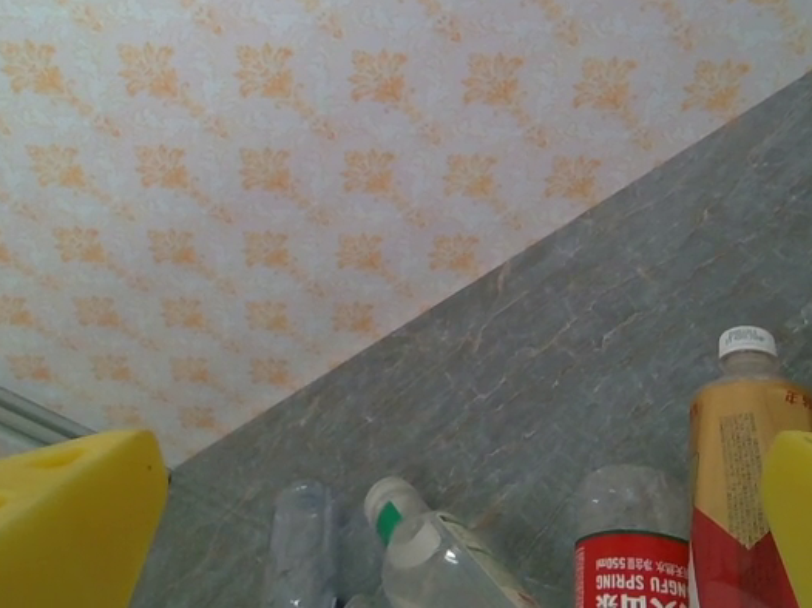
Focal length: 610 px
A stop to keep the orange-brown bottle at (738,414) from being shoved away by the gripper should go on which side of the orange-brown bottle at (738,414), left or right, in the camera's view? right
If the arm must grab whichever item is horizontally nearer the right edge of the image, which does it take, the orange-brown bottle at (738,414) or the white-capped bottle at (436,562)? the orange-brown bottle
